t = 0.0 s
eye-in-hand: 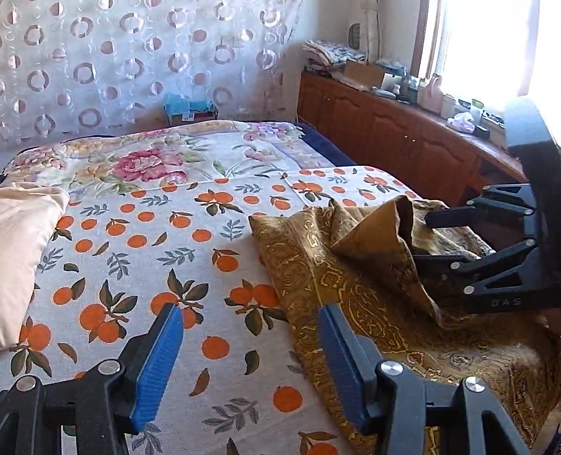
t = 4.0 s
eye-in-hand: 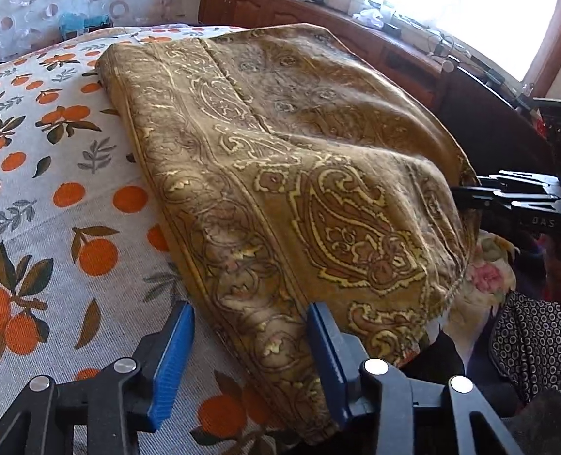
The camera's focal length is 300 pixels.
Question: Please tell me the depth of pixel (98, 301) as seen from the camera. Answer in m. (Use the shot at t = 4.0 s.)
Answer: 0.11 m

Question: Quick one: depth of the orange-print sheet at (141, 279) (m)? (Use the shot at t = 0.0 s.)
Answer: 0.24 m

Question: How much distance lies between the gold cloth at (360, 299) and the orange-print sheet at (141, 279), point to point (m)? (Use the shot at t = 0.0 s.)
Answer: 0.19 m

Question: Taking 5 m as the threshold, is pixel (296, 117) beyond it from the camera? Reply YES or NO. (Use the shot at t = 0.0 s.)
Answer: NO

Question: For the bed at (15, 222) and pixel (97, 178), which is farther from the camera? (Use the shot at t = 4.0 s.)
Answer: Pixel (97, 178)

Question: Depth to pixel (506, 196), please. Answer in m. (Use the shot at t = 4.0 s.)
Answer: 0.21 m

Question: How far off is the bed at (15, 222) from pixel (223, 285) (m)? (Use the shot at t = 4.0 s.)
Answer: 0.13 m

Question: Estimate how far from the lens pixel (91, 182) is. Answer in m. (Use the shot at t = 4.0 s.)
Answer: 0.15 m

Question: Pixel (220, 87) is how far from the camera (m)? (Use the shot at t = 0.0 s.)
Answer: 1.90 m

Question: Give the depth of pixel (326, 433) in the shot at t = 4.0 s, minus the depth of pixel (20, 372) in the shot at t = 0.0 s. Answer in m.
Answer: -0.05 m

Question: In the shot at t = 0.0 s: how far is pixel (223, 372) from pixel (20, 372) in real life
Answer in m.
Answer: 0.16 m

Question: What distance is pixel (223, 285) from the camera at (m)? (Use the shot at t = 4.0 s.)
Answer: 0.12 m

